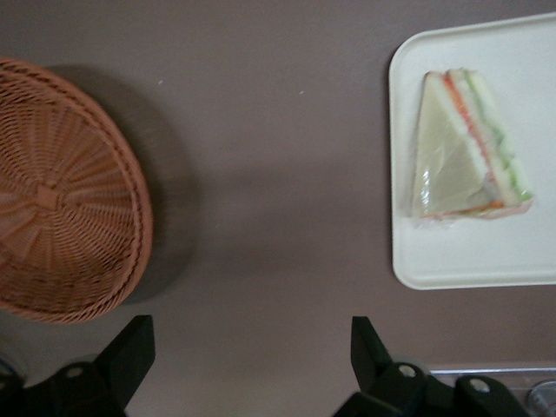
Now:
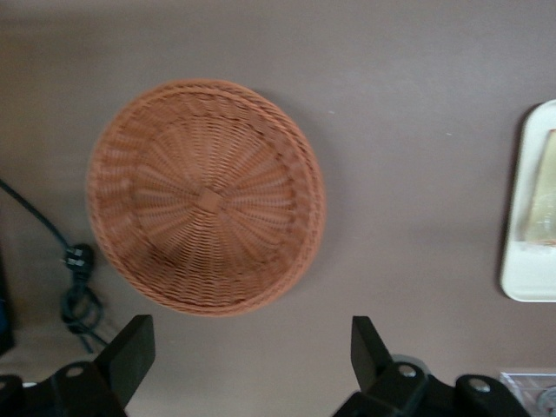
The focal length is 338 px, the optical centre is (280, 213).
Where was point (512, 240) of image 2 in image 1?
[399, 216]
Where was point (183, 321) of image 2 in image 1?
[62, 326]
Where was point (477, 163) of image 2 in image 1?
[342, 126]
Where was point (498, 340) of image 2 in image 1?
[403, 333]
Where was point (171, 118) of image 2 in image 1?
out of view
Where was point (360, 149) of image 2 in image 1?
[200, 123]
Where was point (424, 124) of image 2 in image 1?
[268, 84]
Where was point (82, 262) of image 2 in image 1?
out of view
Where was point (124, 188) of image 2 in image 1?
out of view
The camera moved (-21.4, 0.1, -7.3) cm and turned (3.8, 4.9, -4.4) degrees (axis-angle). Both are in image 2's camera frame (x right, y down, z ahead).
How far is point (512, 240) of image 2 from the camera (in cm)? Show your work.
Same point in image 1: (399, 216)
Lens distortion: small
Corrected for the turn = (399, 216) rotated by (-3.8, -4.9, 4.4) degrees = (366, 246)
Disparity in x = 366 − 512 = -146 px
Pixels from centre = 366 − 280 = 86 px
Depth = (focal length × move right − pixels from centre × move ahead) ÷ disparity = (338 × (-21.4) − 86 × (-7.3)) ÷ (-146) = (-7233.2 − (-627.8)) ÷ (-146) = -6605.4 ÷ (-146) = 45.2 cm
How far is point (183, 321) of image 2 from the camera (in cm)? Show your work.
Same point in image 1: (62, 326)
Lens distortion: small
Corrected for the turn = (62, 326) rotated by (-3.8, -4.9, 4.4) degrees = (3, 340)
Disparity in x = 3 − 183 = -180 px
Pixels from centre = 3 − 280 = -277 px
Depth = (focal length × move right − pixels from centre × move ahead) ÷ disparity = (338 × (-21.4) − (-277) × (-7.3)) ÷ (-180) = (-7233.2 − 2022.1) ÷ (-180) = -9255.3 ÷ (-180) = 51.4 cm
